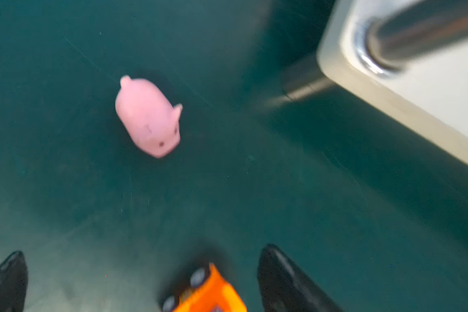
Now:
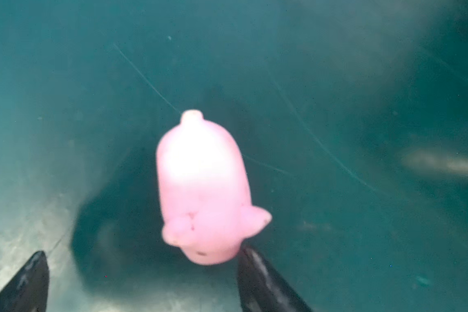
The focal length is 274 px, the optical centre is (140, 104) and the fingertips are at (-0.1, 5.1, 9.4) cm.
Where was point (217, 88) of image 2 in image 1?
[131, 62]
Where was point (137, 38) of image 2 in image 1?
[80, 34]
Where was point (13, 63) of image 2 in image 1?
out of view
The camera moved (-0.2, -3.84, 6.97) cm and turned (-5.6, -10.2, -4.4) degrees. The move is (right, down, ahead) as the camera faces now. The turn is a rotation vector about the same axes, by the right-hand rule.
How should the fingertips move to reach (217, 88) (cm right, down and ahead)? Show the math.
Same point in image 1: (131, 62)
Lens distortion: small
Corrected for the turn = (131, 62) rotated by (5.6, 10.2, 4.4) degrees = (185, 35)
Parallax in y = 35 - 88 = -53 px
Pixels from centre = 35 - 104 = -69 px
Depth = (focal length * move down - pixels from centre * move ahead) / parallax = (274 * (-3.84) - (-69) * 6.97) / (-53) = (-1052.16 - (-480.93)) / (-53) = -571.23 / (-53) = 10.8 cm
Right of the camera = (x - centre x) * depth / focal length = (217 - 140) * 10.8 / 274 = 3.0 cm
Down from the camera = (y - centre y) * depth / focal length = (88 - 104) * 10.8 / 274 = -0.6 cm
From the fingertips = (right, down, depth) - fingertips = (3.0, -0.6, 10.8) - (-0.1, 5.1, 9.4) = (3.1, -5.7, 1.4) cm
Is that point where the fingertips would close? no
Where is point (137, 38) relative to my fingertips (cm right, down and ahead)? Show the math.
Same point in image 1: (80, 34)
Lens distortion: small, but non-square pixels can throw off triangulation
Estimated depth ≈ 11.6 cm
Right of the camera ≈ -0.1 cm
Down from the camera ≈ -2.6 cm
From the fingertips = (right, down, depth) - fingertips = (-0.1, -2.6, 11.6) - (-0.1, 5.1, 9.4) = (0.0, -7.7, 2.2) cm
Is that point where the fingertips would close? no
